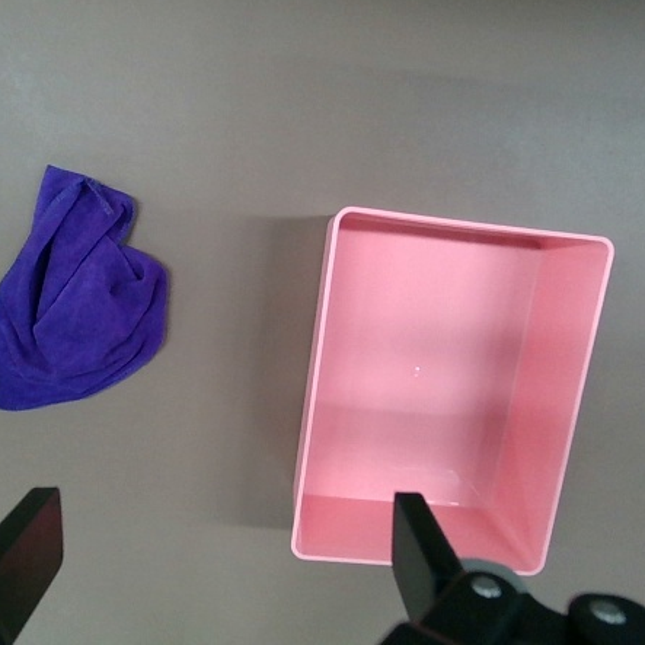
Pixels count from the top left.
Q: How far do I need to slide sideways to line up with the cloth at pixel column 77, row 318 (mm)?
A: left by 170 mm
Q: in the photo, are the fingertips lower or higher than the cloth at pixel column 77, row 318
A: lower
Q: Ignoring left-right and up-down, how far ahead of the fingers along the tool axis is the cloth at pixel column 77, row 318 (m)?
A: 0.381 m
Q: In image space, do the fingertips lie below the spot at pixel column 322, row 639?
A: no
